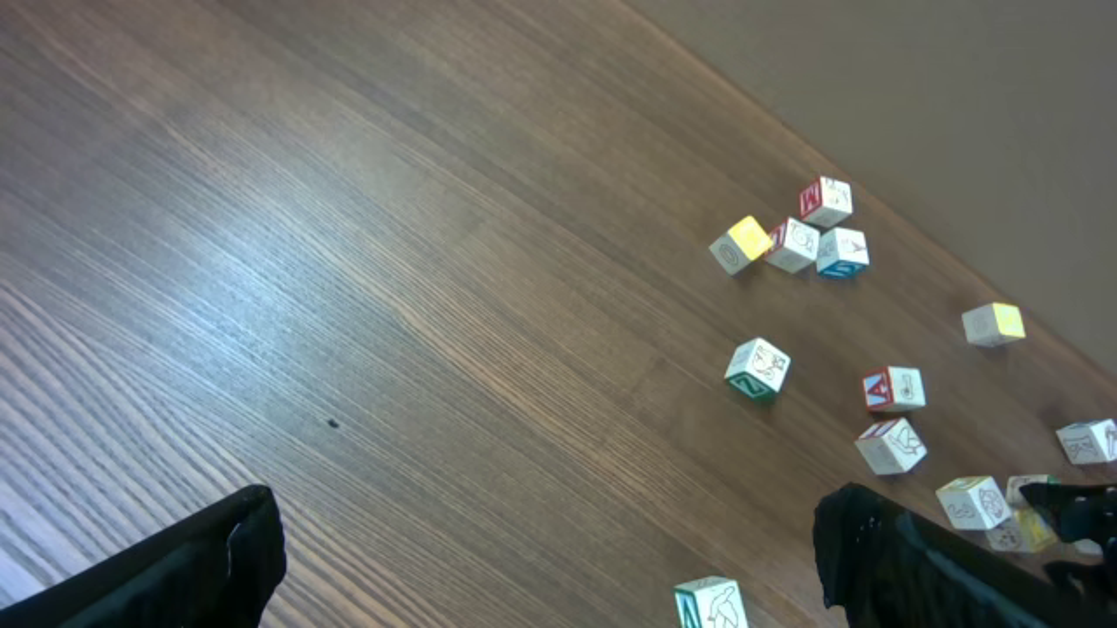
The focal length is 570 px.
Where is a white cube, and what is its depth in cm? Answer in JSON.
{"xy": [971, 498], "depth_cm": 41.7}
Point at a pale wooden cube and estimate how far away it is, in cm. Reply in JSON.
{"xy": [707, 599], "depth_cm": 33.6}
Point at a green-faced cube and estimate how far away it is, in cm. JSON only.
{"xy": [761, 363], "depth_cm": 40.5}
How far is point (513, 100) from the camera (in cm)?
46.2
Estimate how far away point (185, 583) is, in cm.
7.2
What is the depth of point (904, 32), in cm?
43.5
